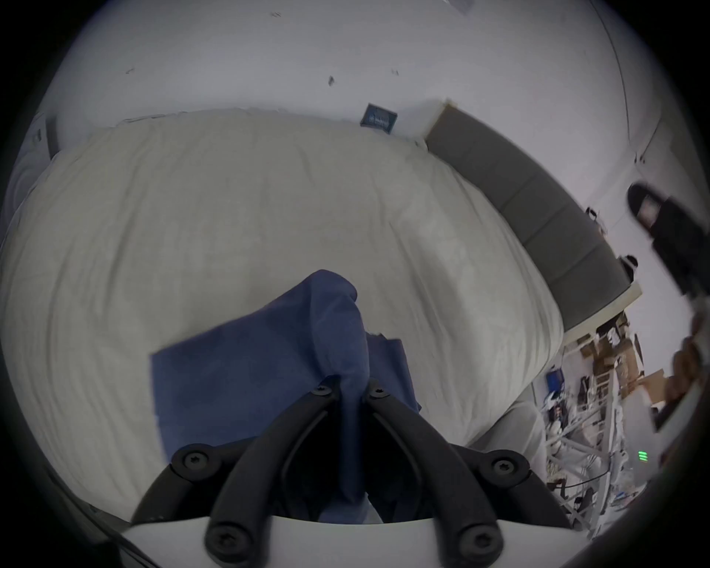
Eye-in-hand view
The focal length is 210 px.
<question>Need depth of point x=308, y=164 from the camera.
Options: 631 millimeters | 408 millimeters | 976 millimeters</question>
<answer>408 millimeters</answer>
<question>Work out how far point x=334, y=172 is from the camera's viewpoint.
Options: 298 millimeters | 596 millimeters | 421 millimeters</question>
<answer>421 millimeters</answer>
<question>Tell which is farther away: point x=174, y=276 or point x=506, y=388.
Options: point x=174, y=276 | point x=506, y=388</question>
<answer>point x=506, y=388</answer>
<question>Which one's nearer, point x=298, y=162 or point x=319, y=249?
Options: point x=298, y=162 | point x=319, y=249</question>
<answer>point x=319, y=249</answer>
